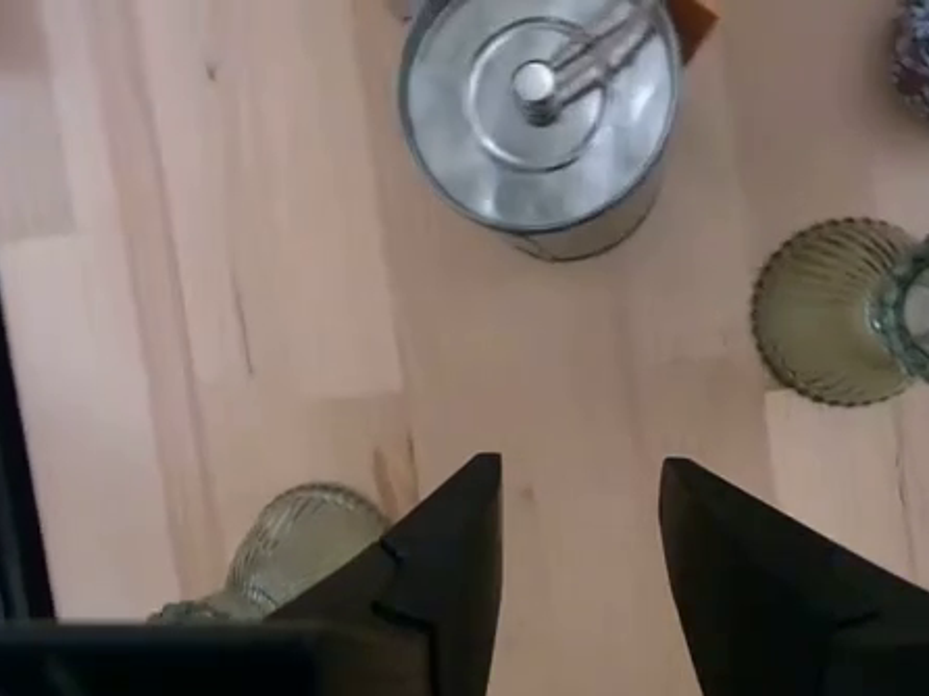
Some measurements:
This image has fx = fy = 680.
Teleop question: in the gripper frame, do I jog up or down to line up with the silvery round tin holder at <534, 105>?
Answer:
up
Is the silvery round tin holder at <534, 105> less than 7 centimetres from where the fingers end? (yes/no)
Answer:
no
